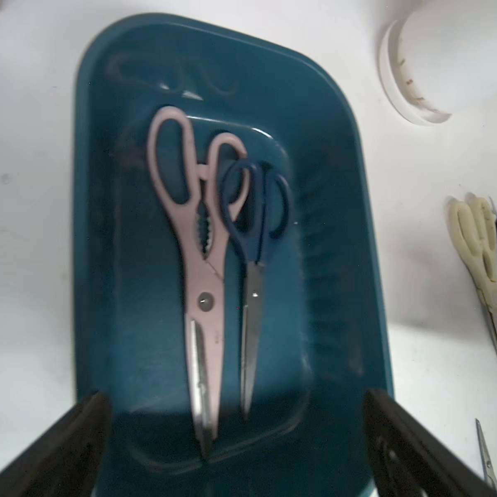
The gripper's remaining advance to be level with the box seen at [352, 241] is ten centimetres.
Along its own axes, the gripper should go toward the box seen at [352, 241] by eight centimetres right and one centimetre up.
